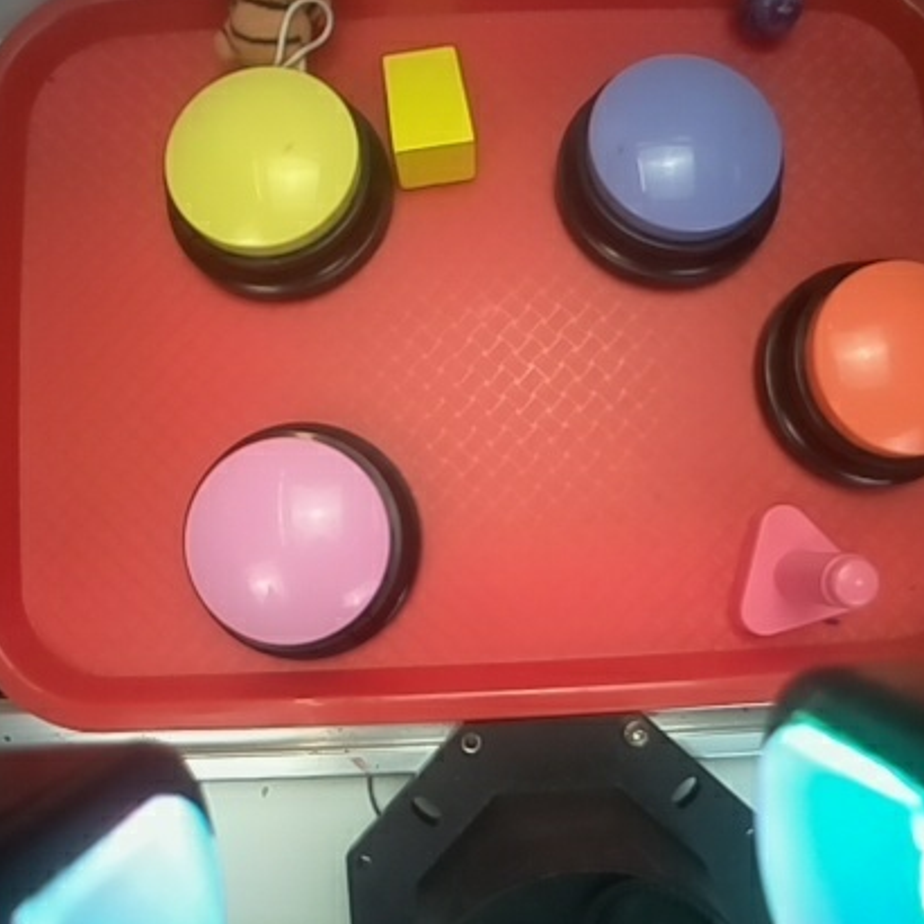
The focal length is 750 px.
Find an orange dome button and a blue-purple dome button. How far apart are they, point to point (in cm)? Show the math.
Orange dome button: pixel (902, 341), depth ≈ 24.8 cm
Blue-purple dome button: pixel (686, 138), depth ≈ 25.5 cm
Difference in the image plane ≈ 10.2 cm
Depth difference = 25.5 - 24.8 = 0.7 cm
Straight-line distance = √(difference in the image plane² + depth difference²) = √(10.2² + 0.7²) = 10.2 cm
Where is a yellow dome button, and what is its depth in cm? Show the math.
Location: (260, 154)
Opposite edges: (165, 162), (359, 162)
Span in the image = 359 - 165 = 194 px
Real span ≈ 6.8 cm
Distance from the camera = focal length · real span / span in the image = 750 · 6.8 / 194 = 26.3 cm
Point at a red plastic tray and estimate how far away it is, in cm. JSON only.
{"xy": [566, 413], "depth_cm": 28.5}
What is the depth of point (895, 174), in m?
0.293
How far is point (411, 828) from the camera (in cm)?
25.2
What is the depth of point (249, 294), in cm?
27.5
